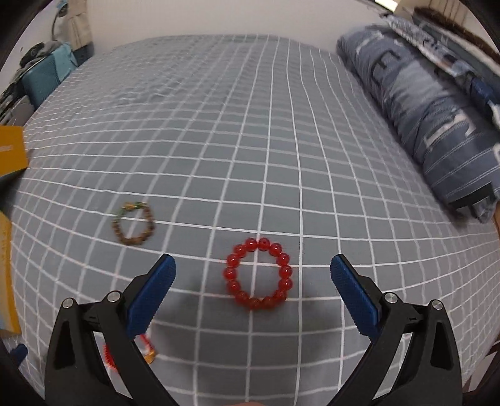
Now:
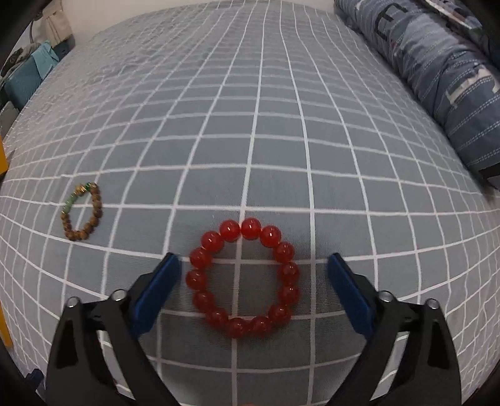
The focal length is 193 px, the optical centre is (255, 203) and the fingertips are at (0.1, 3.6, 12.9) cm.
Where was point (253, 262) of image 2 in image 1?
[264, 264]
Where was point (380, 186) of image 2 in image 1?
[350, 220]
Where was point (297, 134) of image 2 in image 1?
[295, 183]
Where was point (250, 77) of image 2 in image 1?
[261, 128]
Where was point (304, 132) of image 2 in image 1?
[300, 182]
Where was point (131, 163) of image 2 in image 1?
[176, 192]
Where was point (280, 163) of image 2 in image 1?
[283, 204]
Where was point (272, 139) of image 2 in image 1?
[277, 185]
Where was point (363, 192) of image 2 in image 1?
[336, 224]
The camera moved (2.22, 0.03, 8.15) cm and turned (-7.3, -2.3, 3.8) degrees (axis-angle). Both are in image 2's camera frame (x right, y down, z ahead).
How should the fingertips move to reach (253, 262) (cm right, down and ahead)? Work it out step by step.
Match in image 1: (264, 264)
Lens distortion: too large to triangulate
Depth ≈ 11.8 cm
Right of the camera = (x − centre x) × depth / focal length = (253 − 255) × 11.8 / 193 = -0.1 cm
Down from the camera = (y − centre y) × depth / focal length = (262 − 203) × 11.8 / 193 = 3.6 cm
Offset = (right, down, depth) − fingertips = (-0.1, 3.6, 11.8) − (0.1, 3.6, 12.9) = (-0.2, 0.0, -1.1) cm
Would closing now pinch that exact spot? yes
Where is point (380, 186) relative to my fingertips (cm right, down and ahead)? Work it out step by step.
Match in image 1: (350, 220)
Lens distortion: too large to triangulate
Depth ≈ 14.9 cm
Right of the camera ≈ 11.4 cm
Down from the camera ≈ -1.6 cm
Offset = (right, down, depth) − fingertips = (11.4, -1.6, 14.9) − (0.1, 3.6, 12.9) = (11.3, -5.2, 2.0) cm
Would closing now pinch that exact spot? no
